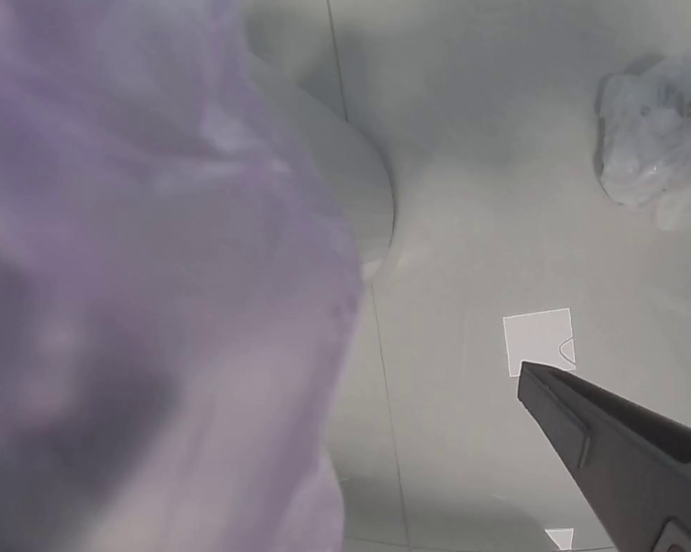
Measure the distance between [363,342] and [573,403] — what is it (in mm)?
245

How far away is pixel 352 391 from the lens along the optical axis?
0.326 m

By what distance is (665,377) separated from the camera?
0.685 feet

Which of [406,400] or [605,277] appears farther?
[406,400]

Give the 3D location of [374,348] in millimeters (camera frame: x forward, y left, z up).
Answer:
(315, -24, -62)

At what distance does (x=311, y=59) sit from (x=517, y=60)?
0.185 m

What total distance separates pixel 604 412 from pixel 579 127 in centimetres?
23.5

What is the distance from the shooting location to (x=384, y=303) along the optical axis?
30.5 centimetres

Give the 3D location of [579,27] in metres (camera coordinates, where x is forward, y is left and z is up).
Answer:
(0.204, -0.181, 0.181)

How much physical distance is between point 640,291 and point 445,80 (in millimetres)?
217

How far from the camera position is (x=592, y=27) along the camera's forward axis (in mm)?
200

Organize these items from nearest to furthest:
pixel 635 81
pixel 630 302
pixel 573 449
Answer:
pixel 573 449, pixel 635 81, pixel 630 302

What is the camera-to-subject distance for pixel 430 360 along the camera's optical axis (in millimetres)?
293

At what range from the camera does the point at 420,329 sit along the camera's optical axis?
0.967 ft

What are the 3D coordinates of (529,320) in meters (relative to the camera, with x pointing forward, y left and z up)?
(0.258, -0.136, -0.037)

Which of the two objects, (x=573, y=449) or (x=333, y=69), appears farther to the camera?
(x=333, y=69)

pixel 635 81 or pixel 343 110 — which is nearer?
pixel 635 81

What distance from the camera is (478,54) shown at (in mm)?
241

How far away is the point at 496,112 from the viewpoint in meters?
0.244

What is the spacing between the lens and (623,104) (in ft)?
0.604

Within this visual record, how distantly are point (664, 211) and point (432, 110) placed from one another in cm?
18.6

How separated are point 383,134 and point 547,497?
1.026 ft

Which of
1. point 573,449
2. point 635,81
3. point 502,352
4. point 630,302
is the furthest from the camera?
point 502,352
